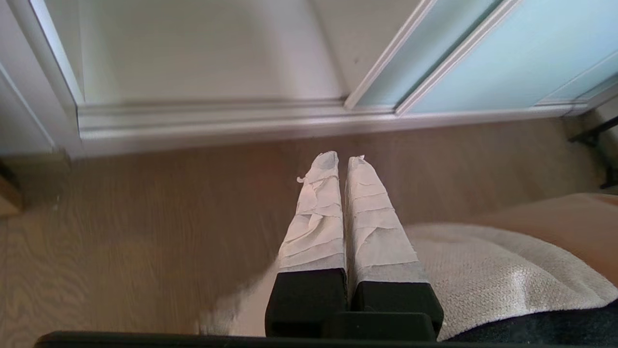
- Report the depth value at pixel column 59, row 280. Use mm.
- 616 mm
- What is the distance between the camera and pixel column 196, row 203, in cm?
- 77.3 cm
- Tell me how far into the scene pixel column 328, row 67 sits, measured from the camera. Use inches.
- 42.2 in
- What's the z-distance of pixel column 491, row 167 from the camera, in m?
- 1.190 m
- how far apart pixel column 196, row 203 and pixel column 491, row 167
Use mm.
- 1062 mm
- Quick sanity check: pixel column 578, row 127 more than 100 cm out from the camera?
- Yes
